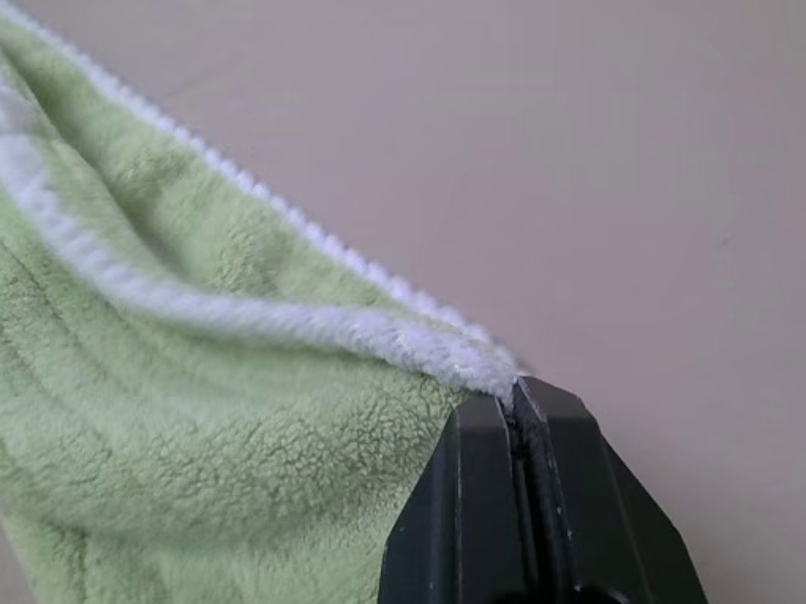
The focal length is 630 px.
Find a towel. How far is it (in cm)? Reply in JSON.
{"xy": [155, 351], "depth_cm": 11.7}
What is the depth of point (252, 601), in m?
0.094
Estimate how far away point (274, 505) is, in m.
0.097
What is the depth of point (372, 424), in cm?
10.0
